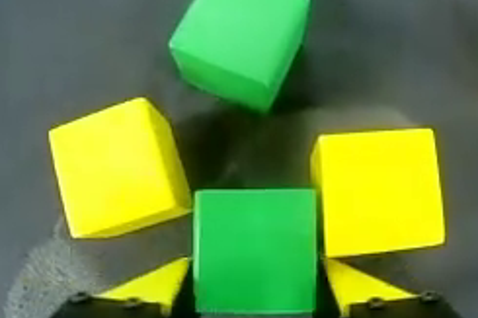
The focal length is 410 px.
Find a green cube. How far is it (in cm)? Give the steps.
Location: (254, 252)
Edges: (194, 251), (318, 251)
Apparent size = 318 - 194 = 124 px
Physical size ≈ 2.9 cm
Depth = focal length · physical size / apparent size = 410 · 2.9 / 124 = 9.6 cm
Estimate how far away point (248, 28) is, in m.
0.106
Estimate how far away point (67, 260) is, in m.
0.116
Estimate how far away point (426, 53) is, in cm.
13.2
